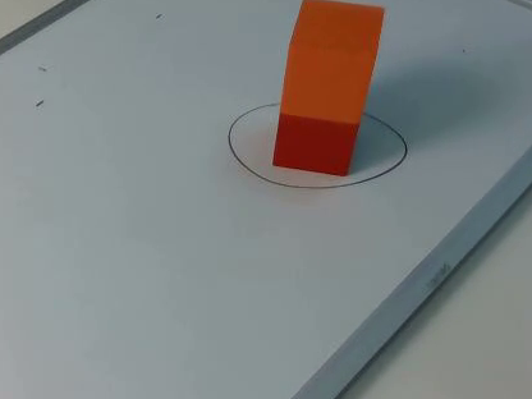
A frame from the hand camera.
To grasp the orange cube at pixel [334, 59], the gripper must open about 5cm.
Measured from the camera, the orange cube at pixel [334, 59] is 45cm away.
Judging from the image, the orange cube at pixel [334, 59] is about 11cm long.
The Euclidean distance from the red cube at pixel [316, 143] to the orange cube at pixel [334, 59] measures 7cm.
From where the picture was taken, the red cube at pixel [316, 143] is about 51cm away.
